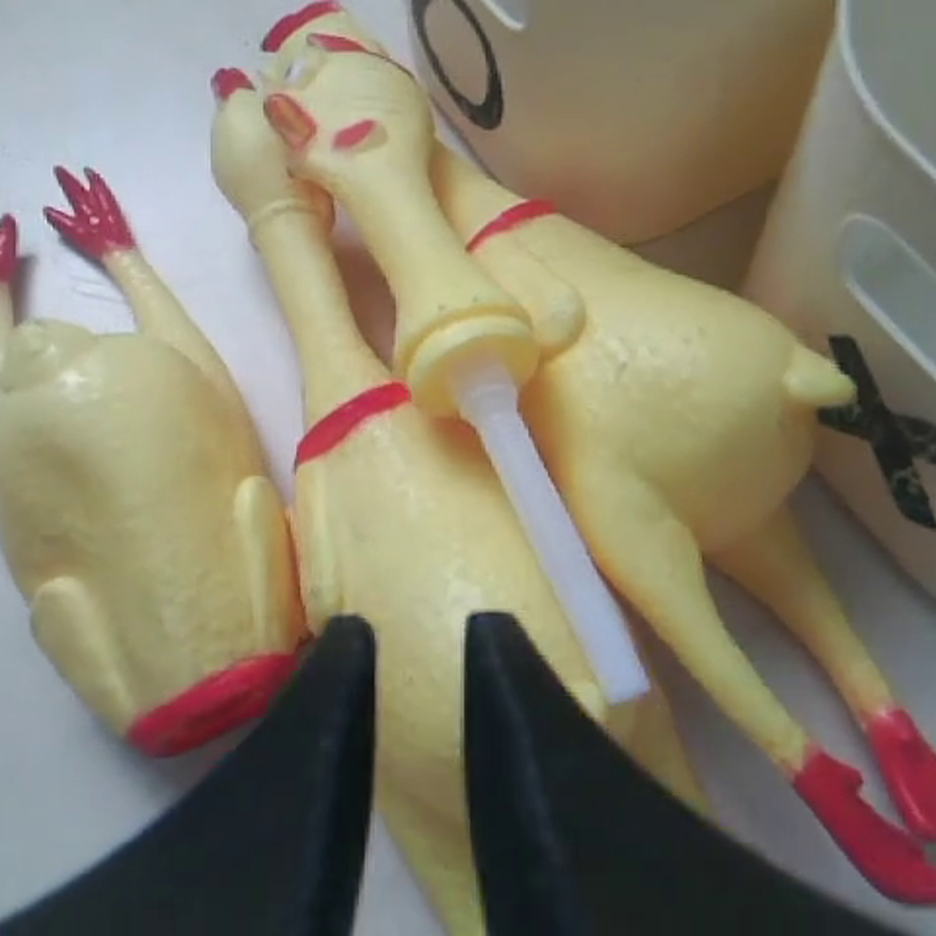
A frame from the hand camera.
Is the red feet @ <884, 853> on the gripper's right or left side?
right

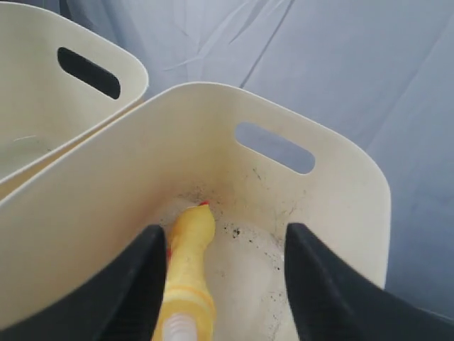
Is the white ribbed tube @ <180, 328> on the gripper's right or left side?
left

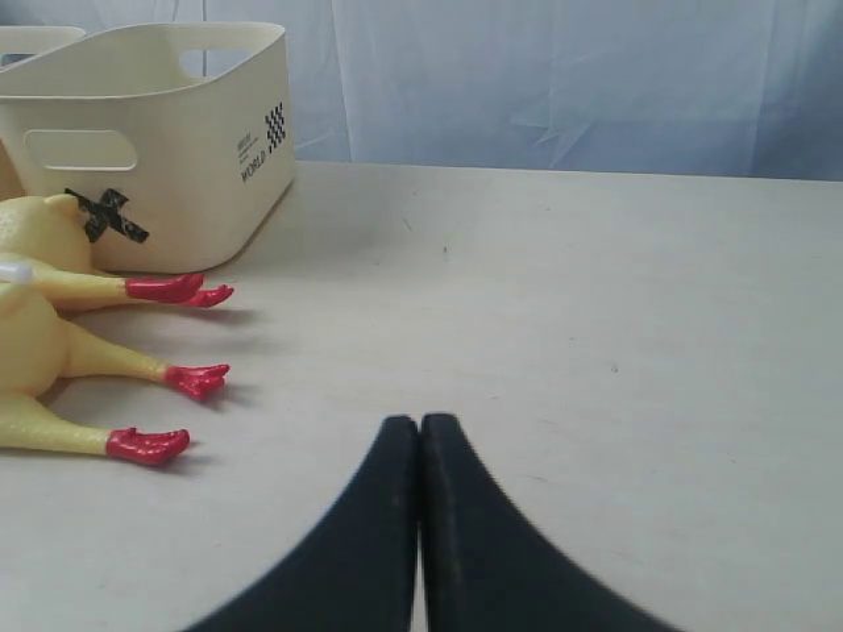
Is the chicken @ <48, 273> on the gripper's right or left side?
left

